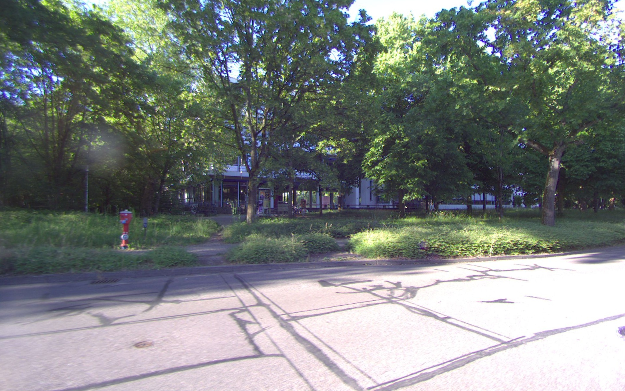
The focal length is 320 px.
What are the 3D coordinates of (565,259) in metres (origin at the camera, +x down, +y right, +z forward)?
(1.69, 7.20, 9.22)

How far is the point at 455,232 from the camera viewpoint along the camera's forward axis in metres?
10.7

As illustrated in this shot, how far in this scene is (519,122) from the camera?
44.8 feet

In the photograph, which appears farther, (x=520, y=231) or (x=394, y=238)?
(x=520, y=231)

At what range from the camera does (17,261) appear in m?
7.23

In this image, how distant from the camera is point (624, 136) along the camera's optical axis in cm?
2360

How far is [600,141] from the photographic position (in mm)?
24202

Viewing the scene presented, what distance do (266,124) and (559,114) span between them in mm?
12642

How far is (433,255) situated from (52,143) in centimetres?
2344

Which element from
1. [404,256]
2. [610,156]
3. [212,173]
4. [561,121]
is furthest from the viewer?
[212,173]

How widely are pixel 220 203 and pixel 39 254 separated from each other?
3772 cm

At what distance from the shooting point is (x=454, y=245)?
397 inches

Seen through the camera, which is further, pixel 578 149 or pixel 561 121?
pixel 578 149

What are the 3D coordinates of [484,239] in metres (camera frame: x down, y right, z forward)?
(1.31, 5.50, 10.37)

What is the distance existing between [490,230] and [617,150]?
71.2 ft

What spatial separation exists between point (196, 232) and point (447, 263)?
1026cm

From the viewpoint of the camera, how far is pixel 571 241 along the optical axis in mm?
11559

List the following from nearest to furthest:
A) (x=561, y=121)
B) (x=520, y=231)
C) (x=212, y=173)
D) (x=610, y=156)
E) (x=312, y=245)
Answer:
(x=312, y=245)
(x=520, y=231)
(x=561, y=121)
(x=610, y=156)
(x=212, y=173)

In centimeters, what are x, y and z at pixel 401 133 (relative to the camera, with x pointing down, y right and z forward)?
(-393, 548, 2039)

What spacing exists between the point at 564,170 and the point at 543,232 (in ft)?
62.6

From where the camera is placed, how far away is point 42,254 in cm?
755

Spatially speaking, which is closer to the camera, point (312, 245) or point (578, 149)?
point (312, 245)

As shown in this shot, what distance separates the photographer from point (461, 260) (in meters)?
9.69
